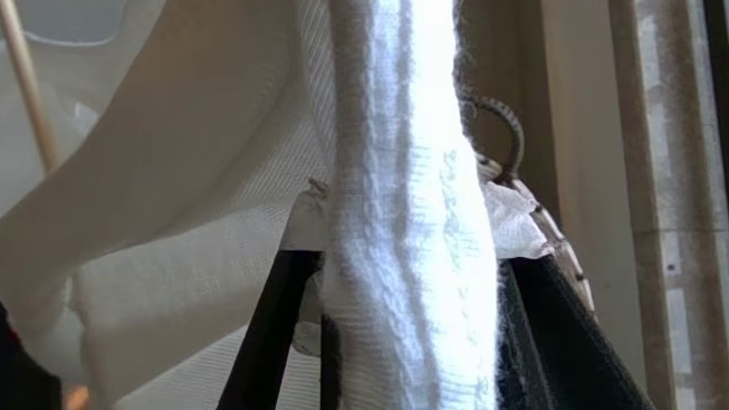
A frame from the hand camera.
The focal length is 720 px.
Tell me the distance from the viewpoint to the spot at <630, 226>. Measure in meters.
That's 0.924m.

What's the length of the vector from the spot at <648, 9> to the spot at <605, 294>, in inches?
approx 14.6in

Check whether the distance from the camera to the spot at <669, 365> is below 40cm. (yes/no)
No.

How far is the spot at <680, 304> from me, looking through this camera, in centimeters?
Approximately 85.3cm.

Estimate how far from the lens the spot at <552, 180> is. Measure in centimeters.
Maybe 108.3cm.

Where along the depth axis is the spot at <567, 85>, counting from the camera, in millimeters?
1055mm, roughly.

